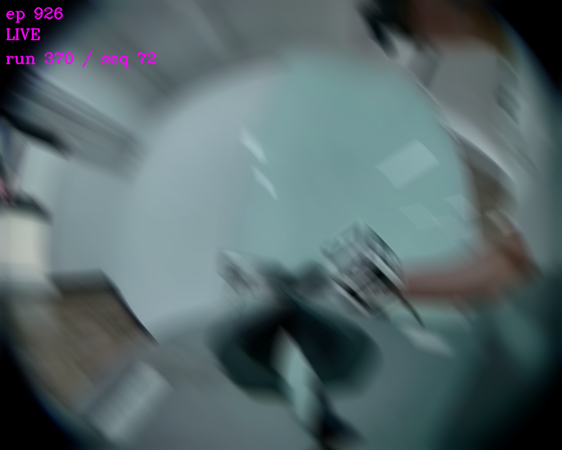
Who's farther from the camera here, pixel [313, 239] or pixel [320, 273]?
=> Pixel [313, 239]
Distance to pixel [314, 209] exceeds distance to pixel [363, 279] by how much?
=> 0.19 metres
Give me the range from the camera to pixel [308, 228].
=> 0.33 metres
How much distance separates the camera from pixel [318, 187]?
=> 0.34 metres
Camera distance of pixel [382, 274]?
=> 0.13 metres
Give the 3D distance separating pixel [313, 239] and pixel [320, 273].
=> 0.10 metres
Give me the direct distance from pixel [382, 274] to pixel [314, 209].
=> 0.23 metres
